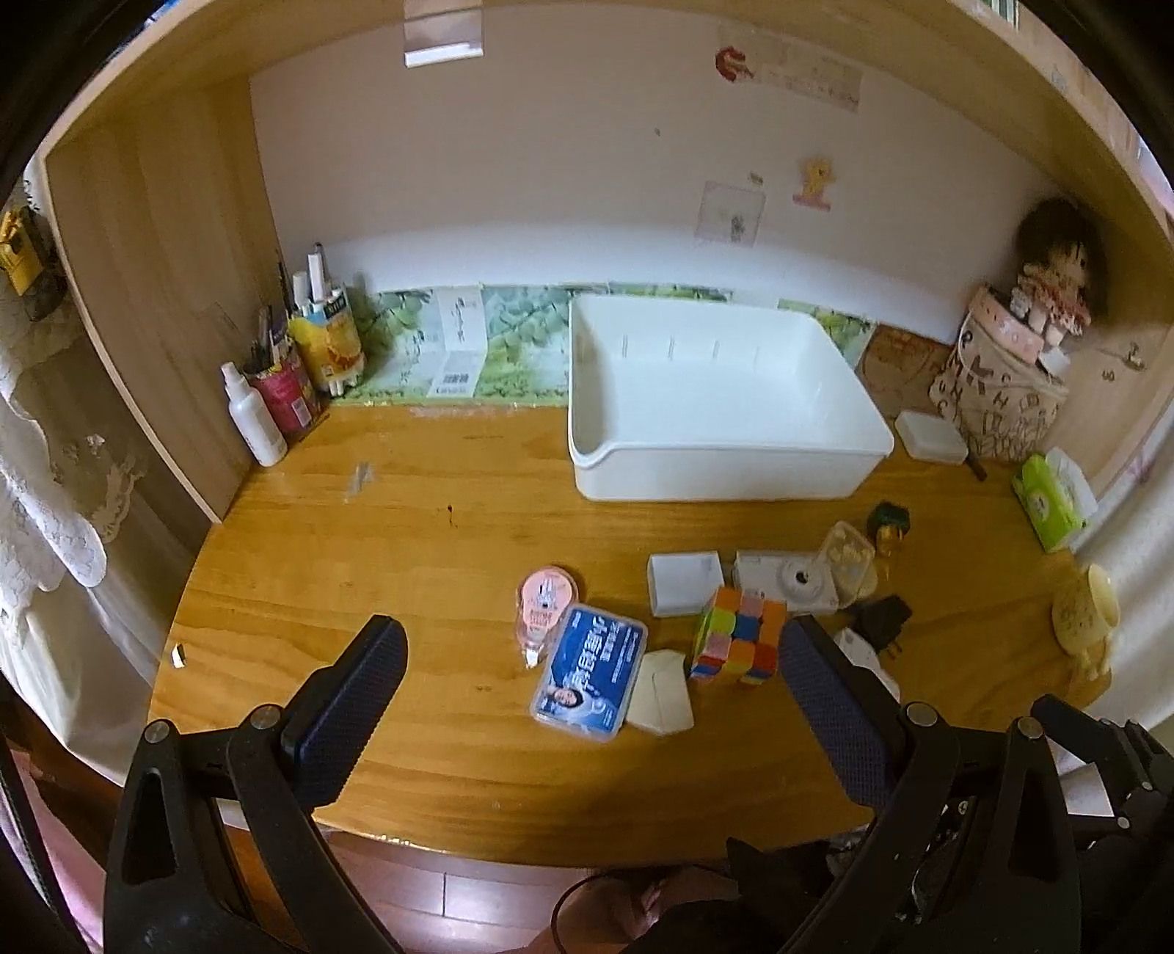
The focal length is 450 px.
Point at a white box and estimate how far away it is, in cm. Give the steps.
Location: (684, 581)
Edges: (684, 553), (687, 615)
Span in pixels = √((687 - 684)² + (615 - 553)²) = 62 px
Physical span ≈ 4.9 cm
Depth = focal length · physical span / span in pixels = 450 · 4.9 / 62 = 35.6 cm
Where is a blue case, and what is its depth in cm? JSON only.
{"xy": [591, 672], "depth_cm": 28.2}
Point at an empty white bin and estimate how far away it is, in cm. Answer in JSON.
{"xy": [723, 400], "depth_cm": 51.4}
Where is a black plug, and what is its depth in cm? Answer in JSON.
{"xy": [885, 621], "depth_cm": 31.4}
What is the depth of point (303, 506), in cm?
40.2
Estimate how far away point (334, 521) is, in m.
0.393
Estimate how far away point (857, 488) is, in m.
0.437
